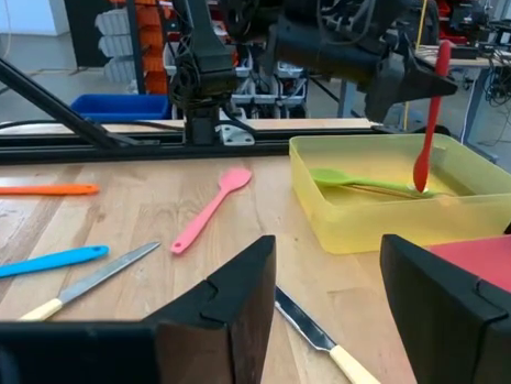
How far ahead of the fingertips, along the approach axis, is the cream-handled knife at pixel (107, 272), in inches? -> 7.3
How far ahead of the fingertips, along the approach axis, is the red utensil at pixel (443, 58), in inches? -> 12.7
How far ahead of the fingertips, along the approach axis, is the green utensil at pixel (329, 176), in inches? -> 14.9
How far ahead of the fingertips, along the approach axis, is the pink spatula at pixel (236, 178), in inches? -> 15.1
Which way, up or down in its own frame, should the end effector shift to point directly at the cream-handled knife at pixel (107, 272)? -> down
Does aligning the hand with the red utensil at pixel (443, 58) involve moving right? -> yes
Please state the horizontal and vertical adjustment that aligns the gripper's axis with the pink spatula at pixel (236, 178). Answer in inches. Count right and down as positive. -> [-3.7, 4.4]
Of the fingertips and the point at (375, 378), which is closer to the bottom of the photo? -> the point at (375, 378)
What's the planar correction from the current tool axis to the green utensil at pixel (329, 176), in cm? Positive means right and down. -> [3.8, 10.7]
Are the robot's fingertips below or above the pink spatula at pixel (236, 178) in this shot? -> below
